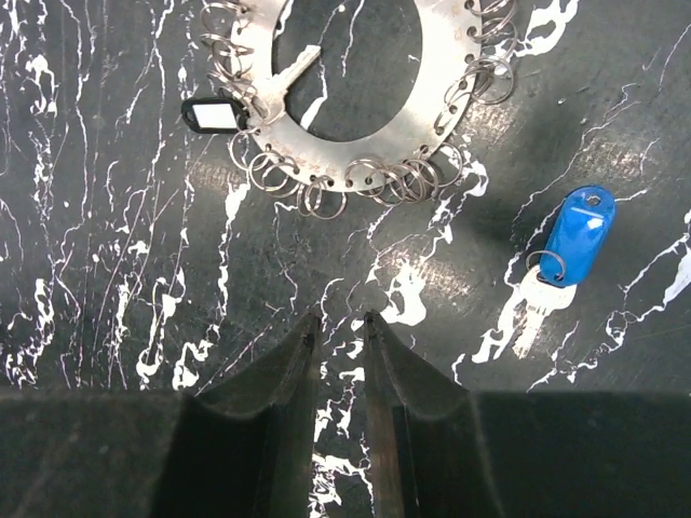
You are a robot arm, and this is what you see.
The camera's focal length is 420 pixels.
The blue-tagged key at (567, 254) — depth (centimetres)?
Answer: 20 cm
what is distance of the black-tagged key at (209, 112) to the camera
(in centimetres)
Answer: 25 cm
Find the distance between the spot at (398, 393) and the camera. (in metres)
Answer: 0.08 m
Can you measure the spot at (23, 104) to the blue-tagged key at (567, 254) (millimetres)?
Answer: 400 mm
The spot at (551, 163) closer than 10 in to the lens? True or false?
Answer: True
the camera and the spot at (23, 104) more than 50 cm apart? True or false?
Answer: False
